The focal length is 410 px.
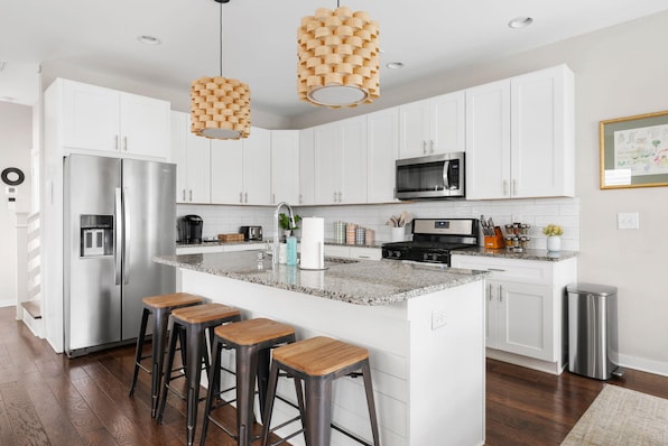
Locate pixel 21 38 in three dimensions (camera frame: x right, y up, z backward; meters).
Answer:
(-2.67, 1.58, -3.43)

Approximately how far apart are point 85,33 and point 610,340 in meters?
4.77

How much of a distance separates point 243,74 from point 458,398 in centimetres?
368

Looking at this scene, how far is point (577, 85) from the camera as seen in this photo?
3.42m

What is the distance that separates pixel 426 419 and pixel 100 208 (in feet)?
10.7

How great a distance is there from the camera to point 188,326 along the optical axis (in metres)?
2.26

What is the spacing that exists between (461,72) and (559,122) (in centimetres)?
128

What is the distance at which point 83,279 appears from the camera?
3.58 meters

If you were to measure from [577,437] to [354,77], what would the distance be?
2.23m

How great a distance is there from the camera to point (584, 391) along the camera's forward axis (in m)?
2.82

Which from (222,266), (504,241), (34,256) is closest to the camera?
(222,266)

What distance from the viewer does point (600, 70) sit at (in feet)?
10.9

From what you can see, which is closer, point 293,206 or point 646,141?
point 646,141

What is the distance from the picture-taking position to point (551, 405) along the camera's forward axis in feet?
8.60

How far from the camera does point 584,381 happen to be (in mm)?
2995

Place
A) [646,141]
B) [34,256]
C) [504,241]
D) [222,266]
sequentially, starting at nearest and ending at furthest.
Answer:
[222,266]
[646,141]
[504,241]
[34,256]

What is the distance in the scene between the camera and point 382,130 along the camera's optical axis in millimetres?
4500

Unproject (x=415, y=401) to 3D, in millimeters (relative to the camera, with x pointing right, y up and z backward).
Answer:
(344, -756, -1733)

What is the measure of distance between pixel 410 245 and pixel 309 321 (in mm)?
2087

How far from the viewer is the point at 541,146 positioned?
11.0 feet

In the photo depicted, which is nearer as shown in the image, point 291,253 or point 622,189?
point 291,253

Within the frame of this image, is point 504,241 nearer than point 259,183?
Yes

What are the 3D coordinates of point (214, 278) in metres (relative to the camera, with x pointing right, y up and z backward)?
(-0.82, -0.38, -2.81)
